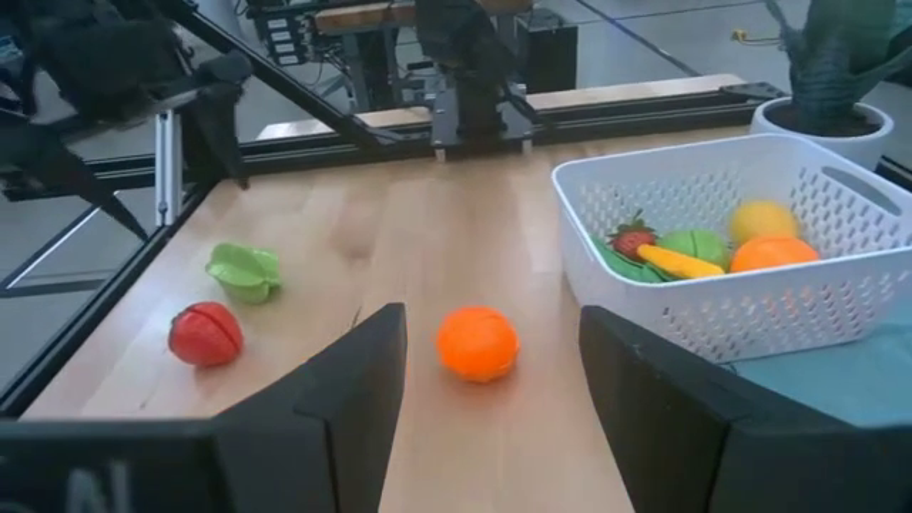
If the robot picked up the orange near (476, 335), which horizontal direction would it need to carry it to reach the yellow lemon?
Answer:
right
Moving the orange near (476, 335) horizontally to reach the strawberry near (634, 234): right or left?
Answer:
right
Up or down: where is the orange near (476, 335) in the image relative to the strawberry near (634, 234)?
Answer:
down
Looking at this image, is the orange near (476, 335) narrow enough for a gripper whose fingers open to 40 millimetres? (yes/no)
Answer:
No
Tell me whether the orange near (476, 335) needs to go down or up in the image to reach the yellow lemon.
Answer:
up
